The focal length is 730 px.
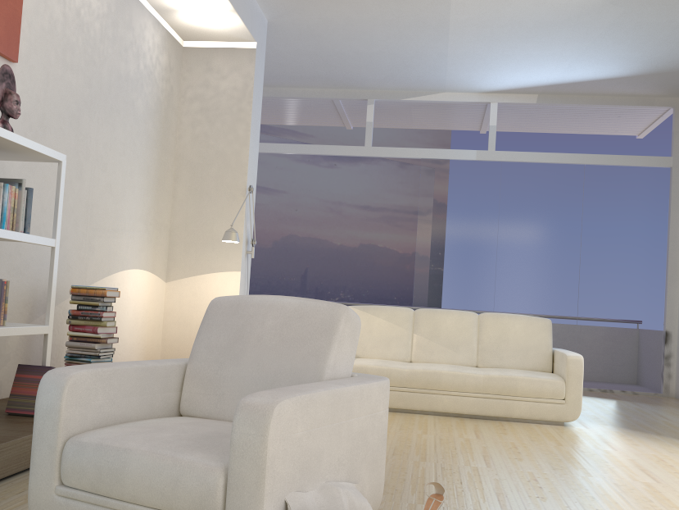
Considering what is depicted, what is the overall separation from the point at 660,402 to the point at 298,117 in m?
6.05

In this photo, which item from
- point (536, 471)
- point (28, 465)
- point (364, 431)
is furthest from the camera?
point (536, 471)

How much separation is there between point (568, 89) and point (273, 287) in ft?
23.3

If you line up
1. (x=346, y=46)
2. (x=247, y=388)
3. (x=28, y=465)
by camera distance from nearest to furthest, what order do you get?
(x=247, y=388) → (x=28, y=465) → (x=346, y=46)

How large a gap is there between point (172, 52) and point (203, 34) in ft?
1.10

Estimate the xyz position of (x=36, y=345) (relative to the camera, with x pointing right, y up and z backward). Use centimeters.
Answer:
(-193, -58, -460)

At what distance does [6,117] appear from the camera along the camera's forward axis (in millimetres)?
3749

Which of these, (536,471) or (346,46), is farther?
(346,46)

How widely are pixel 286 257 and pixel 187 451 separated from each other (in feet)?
39.6

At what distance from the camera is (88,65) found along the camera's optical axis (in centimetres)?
511

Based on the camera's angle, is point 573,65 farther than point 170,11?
Yes

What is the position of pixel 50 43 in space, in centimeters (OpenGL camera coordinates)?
(-182, 133, -461)

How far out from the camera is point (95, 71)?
17.1ft

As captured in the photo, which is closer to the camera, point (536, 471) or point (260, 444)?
point (260, 444)

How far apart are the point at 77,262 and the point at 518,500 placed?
3372 mm

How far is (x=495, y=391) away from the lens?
18.9ft

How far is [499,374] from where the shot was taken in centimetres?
580

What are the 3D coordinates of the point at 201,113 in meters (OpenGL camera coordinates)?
(-1.29, 1.33, -6.85)

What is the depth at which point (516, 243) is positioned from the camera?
894cm

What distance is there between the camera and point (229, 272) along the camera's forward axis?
6.70 meters

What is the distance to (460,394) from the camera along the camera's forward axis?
579 centimetres

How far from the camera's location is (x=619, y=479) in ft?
12.7

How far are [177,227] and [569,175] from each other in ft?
16.0
